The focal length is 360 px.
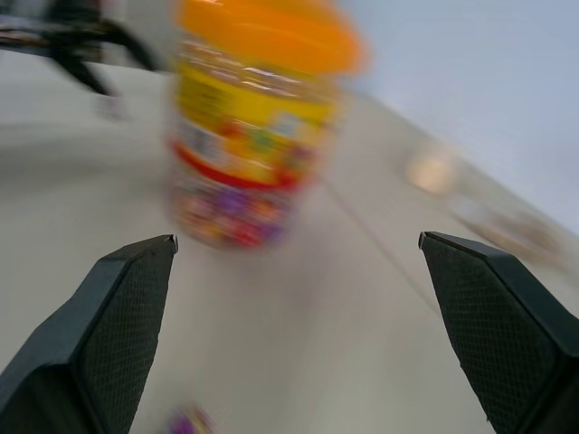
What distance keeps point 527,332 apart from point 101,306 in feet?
0.245

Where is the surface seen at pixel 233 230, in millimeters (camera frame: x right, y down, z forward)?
(-40, 10, 280)

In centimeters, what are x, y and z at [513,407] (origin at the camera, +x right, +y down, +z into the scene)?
(4.2, 3.5, 6.4)

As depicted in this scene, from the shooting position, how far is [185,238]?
29.9 centimetres

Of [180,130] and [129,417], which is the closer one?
[129,417]

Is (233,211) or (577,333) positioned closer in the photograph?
(577,333)

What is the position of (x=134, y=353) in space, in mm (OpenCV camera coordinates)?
(-31, 28, 73)

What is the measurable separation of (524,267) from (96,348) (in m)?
0.082

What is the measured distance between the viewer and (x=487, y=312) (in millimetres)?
71

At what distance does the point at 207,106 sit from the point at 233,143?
0.028 metres

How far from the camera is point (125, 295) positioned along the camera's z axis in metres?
0.070

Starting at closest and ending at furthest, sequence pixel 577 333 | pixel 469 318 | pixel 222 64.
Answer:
pixel 577 333 → pixel 469 318 → pixel 222 64

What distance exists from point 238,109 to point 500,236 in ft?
1.308

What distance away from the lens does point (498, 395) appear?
0.222 feet

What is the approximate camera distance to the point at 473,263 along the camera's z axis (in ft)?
0.250

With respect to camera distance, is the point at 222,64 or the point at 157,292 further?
the point at 222,64

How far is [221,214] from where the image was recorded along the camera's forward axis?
0.886 feet

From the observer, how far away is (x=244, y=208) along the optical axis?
10.40 inches

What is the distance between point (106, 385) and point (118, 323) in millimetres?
11

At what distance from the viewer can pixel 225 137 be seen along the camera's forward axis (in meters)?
0.229

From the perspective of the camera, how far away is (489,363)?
7.1 centimetres

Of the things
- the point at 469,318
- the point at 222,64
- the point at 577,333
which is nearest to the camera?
the point at 577,333

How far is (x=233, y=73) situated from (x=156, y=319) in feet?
0.531
